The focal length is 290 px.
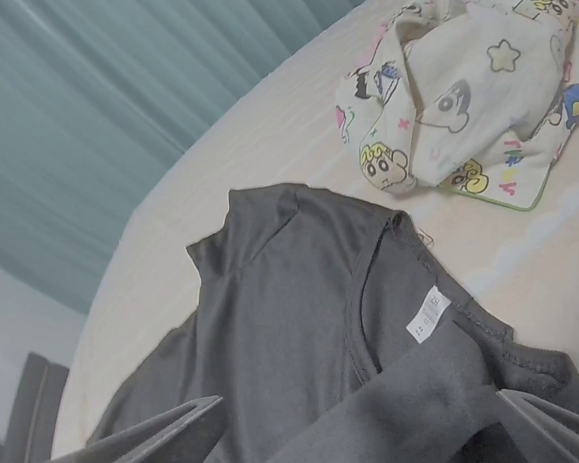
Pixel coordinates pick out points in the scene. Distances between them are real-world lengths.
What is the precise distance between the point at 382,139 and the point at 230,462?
26.0 centimetres

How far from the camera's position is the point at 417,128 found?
0.602 ft

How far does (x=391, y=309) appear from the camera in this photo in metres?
0.174

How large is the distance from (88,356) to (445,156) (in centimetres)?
88.6

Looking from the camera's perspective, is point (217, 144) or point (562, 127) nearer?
point (562, 127)

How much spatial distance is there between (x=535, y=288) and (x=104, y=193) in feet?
6.774

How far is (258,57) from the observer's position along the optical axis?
1410 mm

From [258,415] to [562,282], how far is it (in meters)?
0.217

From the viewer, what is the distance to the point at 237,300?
0.296m

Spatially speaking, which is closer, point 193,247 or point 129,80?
point 193,247

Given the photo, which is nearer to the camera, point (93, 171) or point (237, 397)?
point (237, 397)

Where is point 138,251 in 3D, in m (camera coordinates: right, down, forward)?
(-0.434, 0.051, 0.816)

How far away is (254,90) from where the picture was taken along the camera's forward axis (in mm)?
1136

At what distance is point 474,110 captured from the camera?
0.492ft

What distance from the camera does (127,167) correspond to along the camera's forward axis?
164.6 centimetres

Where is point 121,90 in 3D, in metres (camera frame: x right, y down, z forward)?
(-0.896, -0.728, 1.396)

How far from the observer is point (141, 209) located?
4.183 ft

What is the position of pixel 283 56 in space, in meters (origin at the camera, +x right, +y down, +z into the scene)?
(-0.061, -0.902, 1.420)

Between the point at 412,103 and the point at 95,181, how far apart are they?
6.446 feet

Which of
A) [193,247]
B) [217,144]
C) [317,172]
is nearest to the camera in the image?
[317,172]

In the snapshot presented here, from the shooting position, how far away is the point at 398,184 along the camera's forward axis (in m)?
0.201

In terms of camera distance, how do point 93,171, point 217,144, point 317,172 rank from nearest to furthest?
point 317,172 < point 217,144 < point 93,171

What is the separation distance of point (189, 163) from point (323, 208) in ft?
2.956
